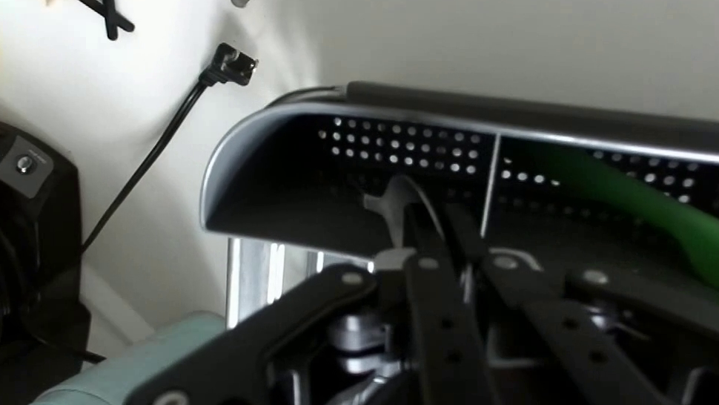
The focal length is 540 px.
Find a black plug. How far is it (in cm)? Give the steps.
Position in the image: (231, 67)
Opposite edges: (211, 61), (248, 81)
Apparent span = √((248 - 211)² + (81 - 61)²) = 42 px
Actual span ≈ 2.5 cm
Depth = focal length · actual span / apparent span = 540 · 2.5 / 42 = 32.1 cm
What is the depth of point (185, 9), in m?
0.357
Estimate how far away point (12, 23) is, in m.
0.397
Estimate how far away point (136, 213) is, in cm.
40.1
